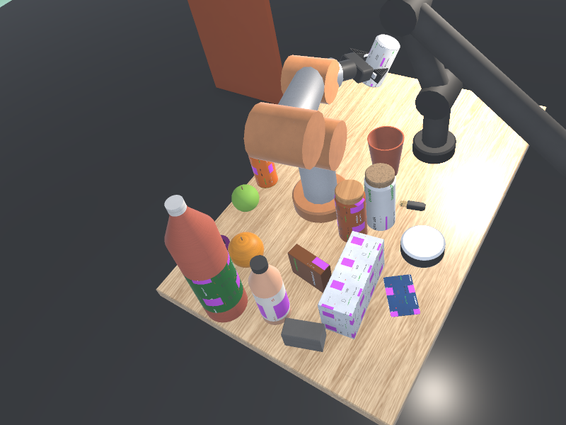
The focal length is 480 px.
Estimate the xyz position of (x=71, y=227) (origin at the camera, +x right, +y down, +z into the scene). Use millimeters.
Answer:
(-1096, 79, 2471)

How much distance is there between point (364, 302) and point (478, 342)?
1094 millimetres

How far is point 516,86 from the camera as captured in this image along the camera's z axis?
0.838 meters

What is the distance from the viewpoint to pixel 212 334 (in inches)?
76.46

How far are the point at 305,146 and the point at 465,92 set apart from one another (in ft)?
2.218

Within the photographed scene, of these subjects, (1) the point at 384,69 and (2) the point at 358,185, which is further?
(1) the point at 384,69

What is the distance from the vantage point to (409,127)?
47.05 inches

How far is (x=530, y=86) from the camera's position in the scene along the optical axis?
8.432 ft

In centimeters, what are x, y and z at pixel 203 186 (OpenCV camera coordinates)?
(-41.8, -13.6, 250.1)

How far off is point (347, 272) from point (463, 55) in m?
0.438

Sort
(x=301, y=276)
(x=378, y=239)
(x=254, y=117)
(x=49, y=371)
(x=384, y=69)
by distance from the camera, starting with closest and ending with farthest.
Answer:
(x=254, y=117) < (x=378, y=239) < (x=301, y=276) < (x=384, y=69) < (x=49, y=371)

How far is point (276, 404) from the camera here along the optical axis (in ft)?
5.647

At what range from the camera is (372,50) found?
3.999ft

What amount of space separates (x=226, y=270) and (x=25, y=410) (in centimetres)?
153.3

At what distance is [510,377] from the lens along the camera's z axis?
1.644 m

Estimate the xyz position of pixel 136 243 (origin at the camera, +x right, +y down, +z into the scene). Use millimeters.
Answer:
(-717, 150, 2328)

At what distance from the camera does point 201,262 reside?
77.7 centimetres

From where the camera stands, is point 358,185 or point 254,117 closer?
point 254,117

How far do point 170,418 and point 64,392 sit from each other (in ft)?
1.561

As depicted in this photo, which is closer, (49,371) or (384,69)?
(384,69)

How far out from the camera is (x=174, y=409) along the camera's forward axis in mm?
1773

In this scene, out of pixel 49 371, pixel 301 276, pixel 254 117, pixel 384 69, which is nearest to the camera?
pixel 254 117

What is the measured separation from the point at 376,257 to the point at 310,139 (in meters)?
0.251
